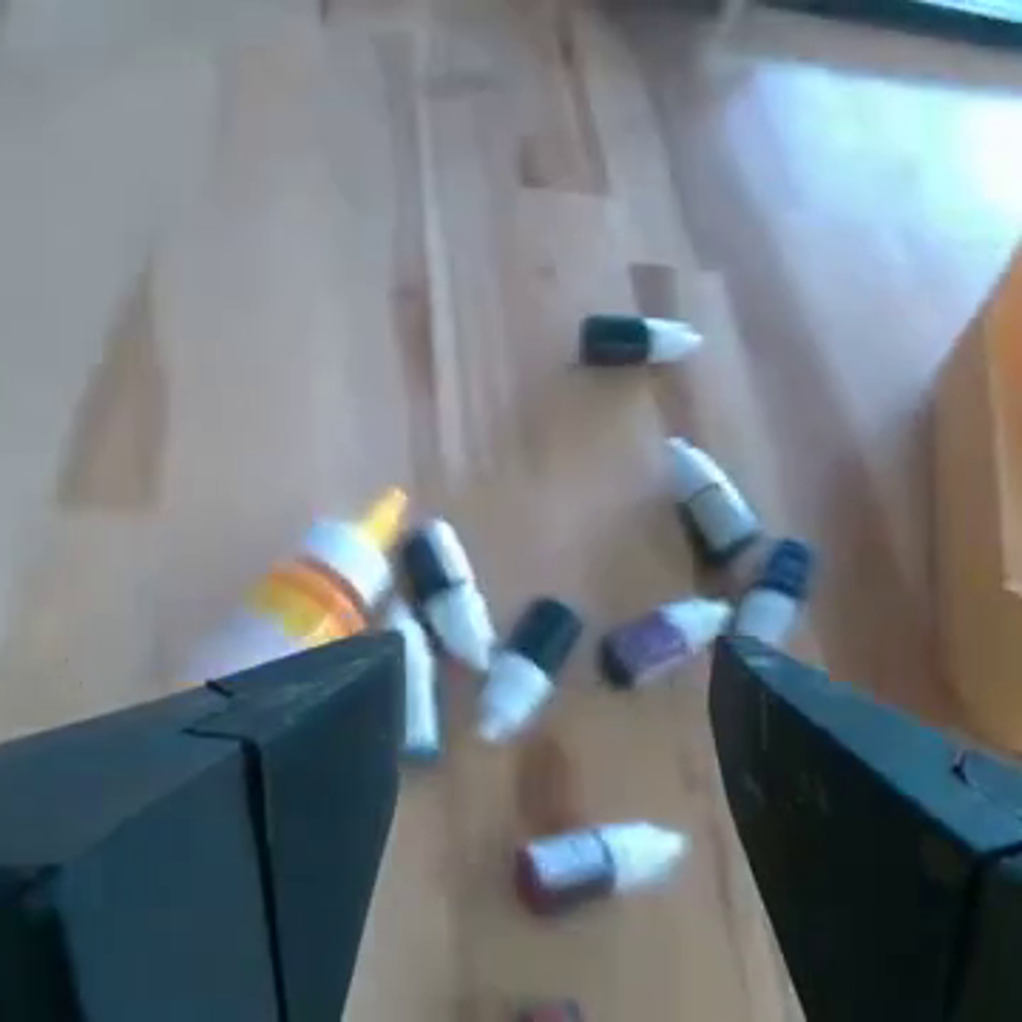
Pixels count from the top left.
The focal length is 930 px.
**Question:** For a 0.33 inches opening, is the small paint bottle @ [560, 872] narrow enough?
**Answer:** No.

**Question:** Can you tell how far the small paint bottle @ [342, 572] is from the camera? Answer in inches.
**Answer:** About 10.3 inches.

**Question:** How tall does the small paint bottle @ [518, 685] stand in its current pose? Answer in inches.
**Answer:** About 0.6 inches.

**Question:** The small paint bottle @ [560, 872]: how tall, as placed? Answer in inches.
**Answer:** About 0.7 inches.

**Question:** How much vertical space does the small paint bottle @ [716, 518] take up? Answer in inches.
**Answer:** About 0.7 inches.

